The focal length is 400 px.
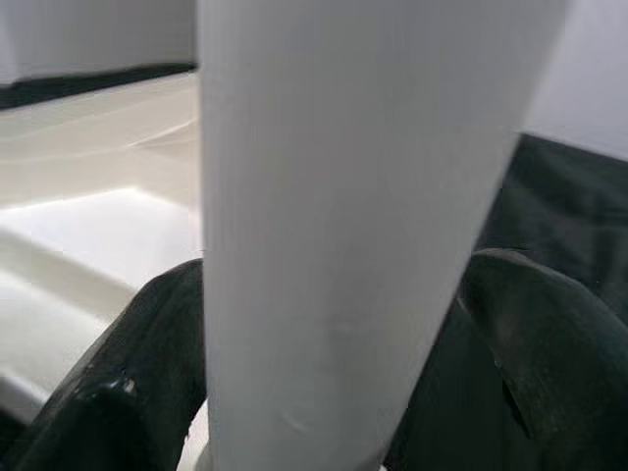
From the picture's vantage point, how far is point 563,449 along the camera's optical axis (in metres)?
0.062

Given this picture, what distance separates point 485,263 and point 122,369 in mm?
74

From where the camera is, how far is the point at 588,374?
2.38 inches

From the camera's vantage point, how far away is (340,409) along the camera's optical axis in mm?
61

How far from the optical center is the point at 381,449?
0.073m

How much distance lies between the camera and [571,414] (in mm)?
62

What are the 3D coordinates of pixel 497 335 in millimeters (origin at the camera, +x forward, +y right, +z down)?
(77, 36, 20)

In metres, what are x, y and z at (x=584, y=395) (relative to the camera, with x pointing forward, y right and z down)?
(0.060, 0.041, 0.025)

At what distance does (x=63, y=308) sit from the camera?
196 mm

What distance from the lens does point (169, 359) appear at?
0.206 feet

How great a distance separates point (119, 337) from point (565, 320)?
74mm

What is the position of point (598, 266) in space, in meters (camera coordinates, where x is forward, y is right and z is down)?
(0.276, 0.200, 0.024)

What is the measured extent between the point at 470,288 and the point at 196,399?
61mm

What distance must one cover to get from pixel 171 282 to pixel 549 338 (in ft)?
0.219

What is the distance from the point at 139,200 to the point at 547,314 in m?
0.293

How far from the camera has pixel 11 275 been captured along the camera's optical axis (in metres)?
0.210

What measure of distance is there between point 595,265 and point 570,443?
0.878ft

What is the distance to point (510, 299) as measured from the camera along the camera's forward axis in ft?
0.251
